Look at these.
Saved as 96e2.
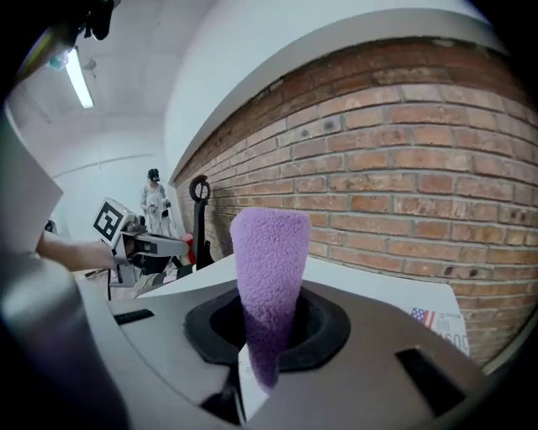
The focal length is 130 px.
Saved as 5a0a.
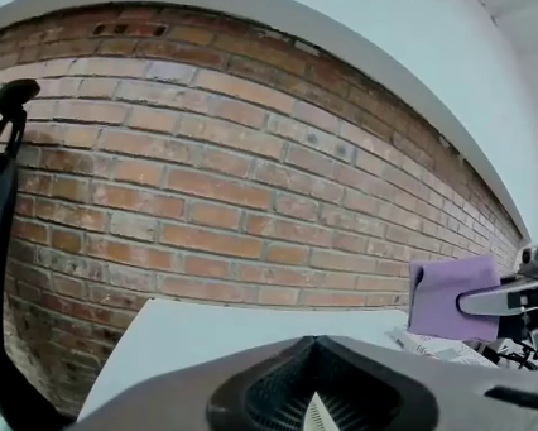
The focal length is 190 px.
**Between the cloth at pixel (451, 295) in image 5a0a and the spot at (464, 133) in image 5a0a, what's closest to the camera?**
Should be the cloth at pixel (451, 295) in image 5a0a.

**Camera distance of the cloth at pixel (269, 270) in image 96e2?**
The camera is 59 millimetres from the cloth at pixel (269, 270) in image 96e2.

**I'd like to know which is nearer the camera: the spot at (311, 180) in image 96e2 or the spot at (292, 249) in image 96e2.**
The closer one is the spot at (292, 249) in image 96e2.

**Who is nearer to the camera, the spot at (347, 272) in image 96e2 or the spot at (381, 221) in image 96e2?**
Looks like the spot at (381, 221) in image 96e2.

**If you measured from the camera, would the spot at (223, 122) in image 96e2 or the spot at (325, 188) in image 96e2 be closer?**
Looks like the spot at (325, 188) in image 96e2.

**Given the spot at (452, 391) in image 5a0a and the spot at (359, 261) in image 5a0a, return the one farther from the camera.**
The spot at (359, 261) in image 5a0a is further away.

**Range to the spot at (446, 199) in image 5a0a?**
Approximately 580 millimetres.

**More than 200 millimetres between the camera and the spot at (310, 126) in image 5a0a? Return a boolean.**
true

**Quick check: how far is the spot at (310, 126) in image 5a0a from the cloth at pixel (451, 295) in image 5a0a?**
About 458 millimetres apart.

